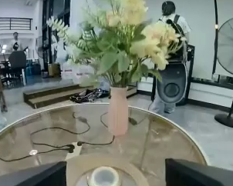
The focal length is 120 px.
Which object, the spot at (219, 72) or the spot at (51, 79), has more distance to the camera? spot at (51, 79)
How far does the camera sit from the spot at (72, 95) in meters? 2.14
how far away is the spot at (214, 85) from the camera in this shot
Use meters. 1.76
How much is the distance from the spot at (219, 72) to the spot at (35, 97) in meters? 3.43
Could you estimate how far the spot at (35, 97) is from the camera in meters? 1.85
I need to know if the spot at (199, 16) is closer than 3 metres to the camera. yes
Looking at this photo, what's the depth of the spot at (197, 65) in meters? 2.01
